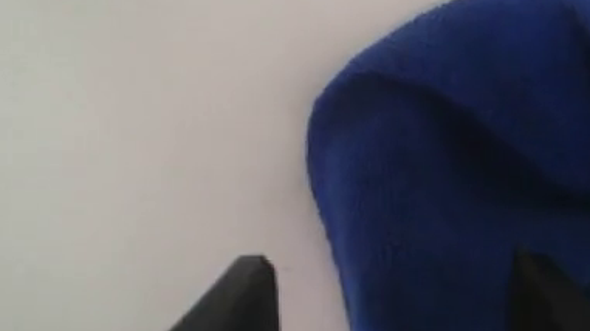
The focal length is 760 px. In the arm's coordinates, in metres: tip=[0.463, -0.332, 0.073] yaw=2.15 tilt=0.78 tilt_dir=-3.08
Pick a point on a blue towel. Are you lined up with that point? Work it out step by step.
Blue towel: at (550, 116)
Spot straight below the gripper: (297, 317)
Offset right in the image ≈ 0.055 m
Offset up in the image ≈ 0.045 m
Image right, in the arm's axes = (cos(yaw), sin(yaw)) = (cos(2.15), sin(2.15)) = (-0.547, 0.837)
Image up, in the arm's axes = (-sin(yaw), cos(yaw)) = (-0.837, -0.547)
Move = offset right × image right + offset up × image up = 0.055 × (-0.547, 0.837) + 0.045 × (-0.837, -0.547) = (-0.068, 0.021) m
Goal = tip + move = (0.463, -0.332) + (-0.068, 0.021) = (0.395, -0.311) m
Distance to move = √((-0.068)² + 0.021²) = 0.071 m
Lined up (within 0.02 m)? 0.071 ≥ 0.02, so no
